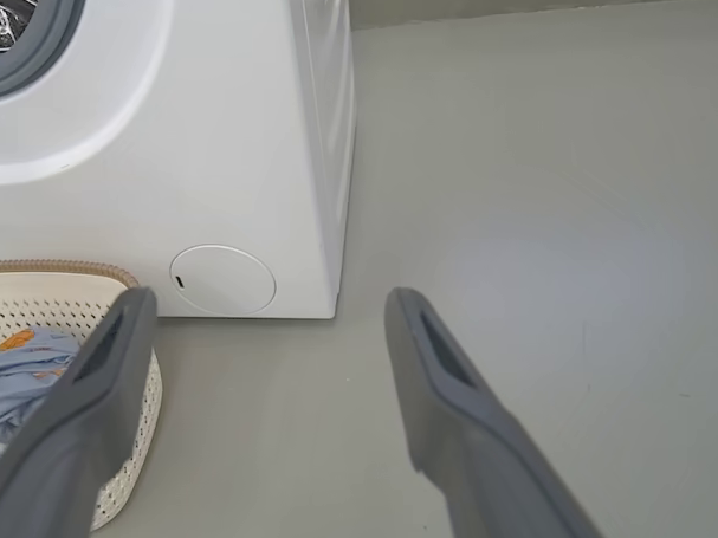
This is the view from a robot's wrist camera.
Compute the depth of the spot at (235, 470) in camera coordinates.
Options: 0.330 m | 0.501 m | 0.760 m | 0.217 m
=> 0.501 m
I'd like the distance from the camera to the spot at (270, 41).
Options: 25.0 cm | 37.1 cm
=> 37.1 cm
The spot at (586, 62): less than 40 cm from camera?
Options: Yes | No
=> No
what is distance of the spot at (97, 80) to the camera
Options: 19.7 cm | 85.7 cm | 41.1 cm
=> 41.1 cm
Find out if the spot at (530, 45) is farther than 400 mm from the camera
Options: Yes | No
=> Yes
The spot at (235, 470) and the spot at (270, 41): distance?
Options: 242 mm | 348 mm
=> 348 mm
